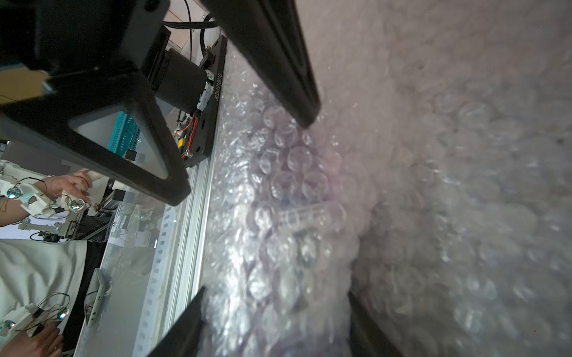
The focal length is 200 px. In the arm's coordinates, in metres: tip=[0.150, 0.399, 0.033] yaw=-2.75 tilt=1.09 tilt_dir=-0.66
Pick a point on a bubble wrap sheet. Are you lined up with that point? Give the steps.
Bubble wrap sheet: at (427, 166)
Going straight down, the gripper lands at: (301, 288)
Error right in the picture ≈ 0.068 m
Error up in the picture ≈ 0.044 m
Picture right, in the arm's axes = (cos(yaw), sin(yaw)) = (cos(-2.75), sin(-2.75)) = (-0.924, -0.382)
Picture up, in the arm's axes = (-sin(yaw), cos(yaw)) = (0.382, -0.924)
Move = error right · picture right + error up · picture up = 0.068 · (-0.924, -0.382) + 0.044 · (0.382, -0.924) = (-0.046, -0.067) m
Target = tip + move = (0.150, 0.399) + (-0.046, -0.067) = (0.104, 0.332) m
Distance to move = √((-0.046)² + (-0.067)²) = 0.081 m
Lined up (within 0.02 m)? 0.081 ≥ 0.02, so no
